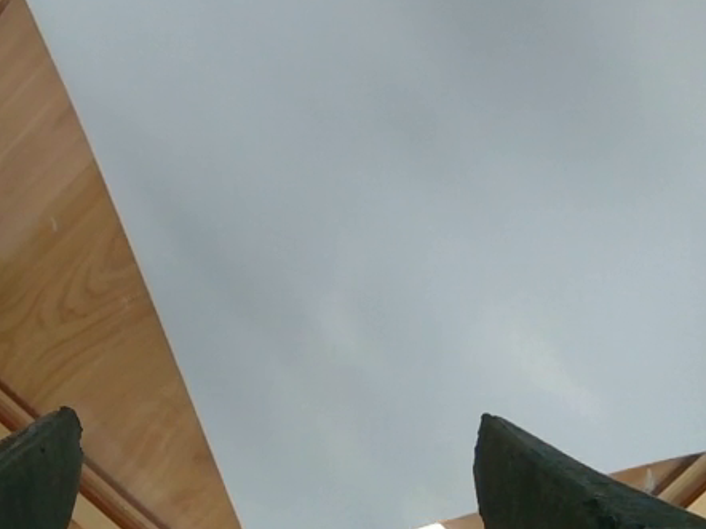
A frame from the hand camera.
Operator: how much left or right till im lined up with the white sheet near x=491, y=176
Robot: 3.8 inches right
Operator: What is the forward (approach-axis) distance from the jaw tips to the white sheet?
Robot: 7.1 inches
